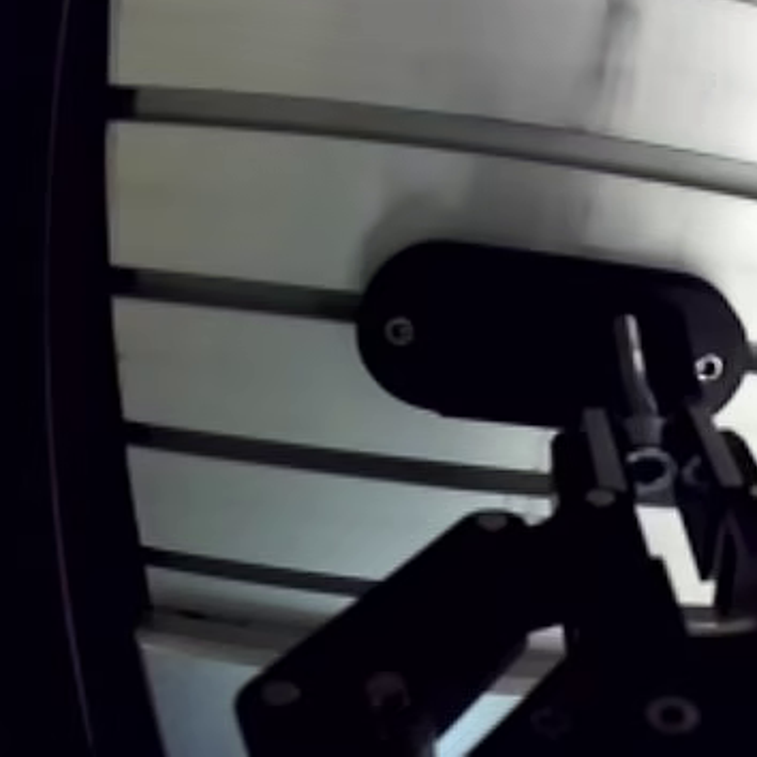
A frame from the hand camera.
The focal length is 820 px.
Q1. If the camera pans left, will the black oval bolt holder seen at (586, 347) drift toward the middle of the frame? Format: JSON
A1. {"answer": "no"}

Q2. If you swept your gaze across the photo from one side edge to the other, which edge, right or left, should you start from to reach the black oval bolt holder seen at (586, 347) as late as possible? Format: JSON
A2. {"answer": "left"}

